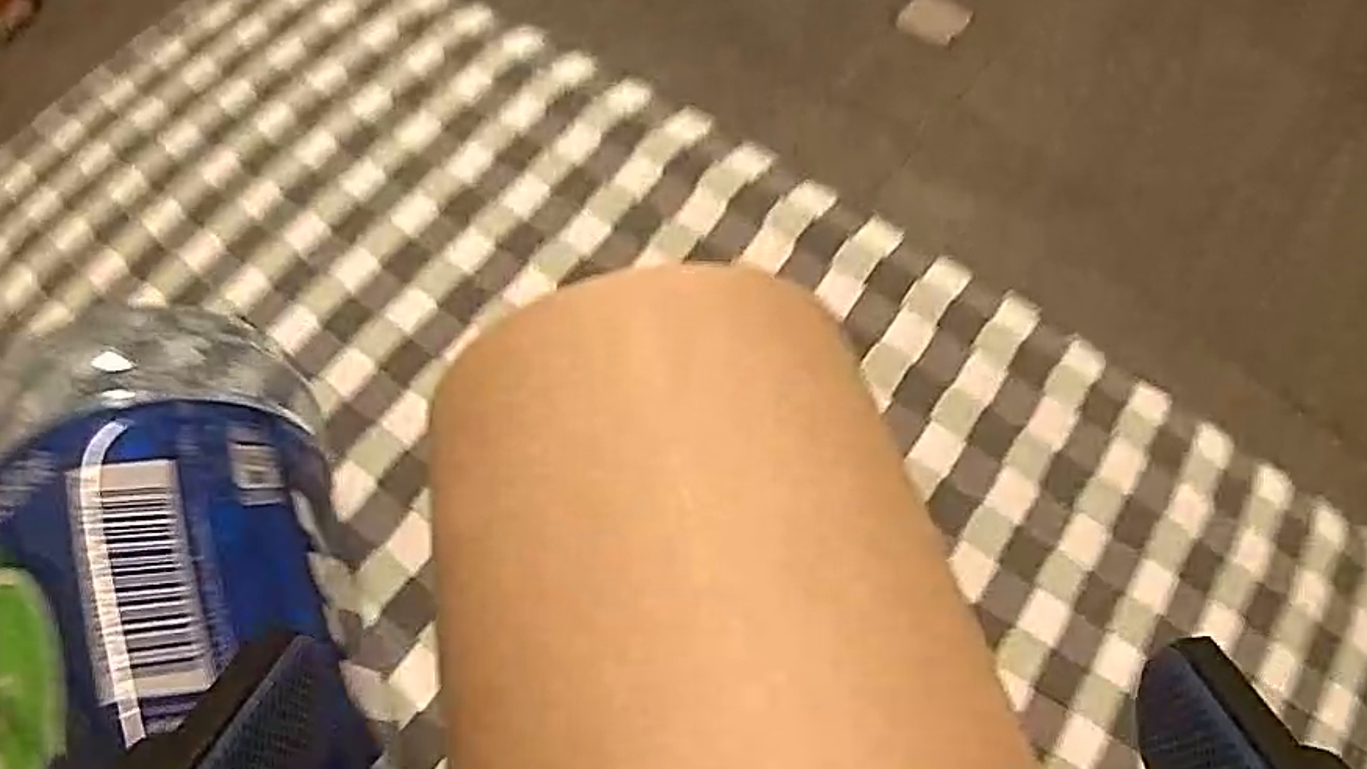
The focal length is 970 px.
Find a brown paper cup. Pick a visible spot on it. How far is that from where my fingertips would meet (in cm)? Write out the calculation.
Where the fingertips would meet: pixel (749, 625), depth ≈ 12.9 cm
Brown paper cup: pixel (728, 716), depth ≈ 9.3 cm
Ahead = object depth − fingertip depth = 9.3 − 12.9 = -3.6 cm
Right of the fingertips ≈ -0.2 cm
Down from the fingertips ≈ 0.0 cm
Distance = √(ahead² + right² + down²) = √((-3.6)² + (-0.2)² + 0.0²) = 3.6 cm
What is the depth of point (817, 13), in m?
1.051
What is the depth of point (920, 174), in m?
0.948
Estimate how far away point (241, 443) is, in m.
0.130
